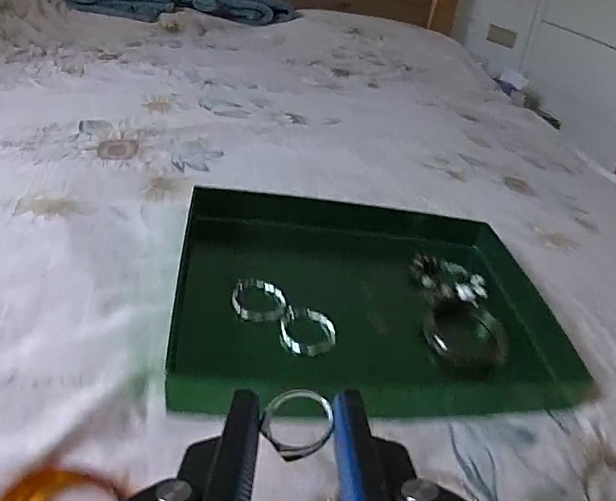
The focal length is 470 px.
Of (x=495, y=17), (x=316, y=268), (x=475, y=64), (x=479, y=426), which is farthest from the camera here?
(x=495, y=17)

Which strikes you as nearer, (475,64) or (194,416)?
(194,416)

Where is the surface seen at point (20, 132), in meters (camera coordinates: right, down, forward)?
(-0.388, -0.166, 0.535)

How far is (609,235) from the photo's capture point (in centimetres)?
60.0

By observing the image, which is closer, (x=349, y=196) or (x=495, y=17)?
(x=349, y=196)

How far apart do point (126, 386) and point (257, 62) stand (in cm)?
95.5

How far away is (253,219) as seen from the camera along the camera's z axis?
0.429m

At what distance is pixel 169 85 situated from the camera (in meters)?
0.781

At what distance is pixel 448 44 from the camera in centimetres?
156.6

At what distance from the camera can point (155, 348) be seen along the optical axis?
284 mm

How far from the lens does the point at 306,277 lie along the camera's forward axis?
15.03 inches

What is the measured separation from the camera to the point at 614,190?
0.815m

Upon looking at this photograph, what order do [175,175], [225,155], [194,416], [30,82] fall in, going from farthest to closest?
[30,82] > [225,155] > [175,175] > [194,416]

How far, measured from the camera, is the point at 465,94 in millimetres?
1179

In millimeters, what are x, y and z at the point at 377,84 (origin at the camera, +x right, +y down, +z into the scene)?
(165, -396, 1057)

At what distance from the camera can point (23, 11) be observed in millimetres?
1078

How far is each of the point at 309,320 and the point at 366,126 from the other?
19.56 inches

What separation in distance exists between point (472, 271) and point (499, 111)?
0.846m

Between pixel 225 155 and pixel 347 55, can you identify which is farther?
pixel 347 55

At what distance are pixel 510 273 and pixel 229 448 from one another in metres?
0.388

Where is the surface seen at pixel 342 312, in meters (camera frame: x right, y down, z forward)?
(0.026, 0.047, 0.353)

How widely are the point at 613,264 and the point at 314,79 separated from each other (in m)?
0.717

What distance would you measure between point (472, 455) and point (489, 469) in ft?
0.049
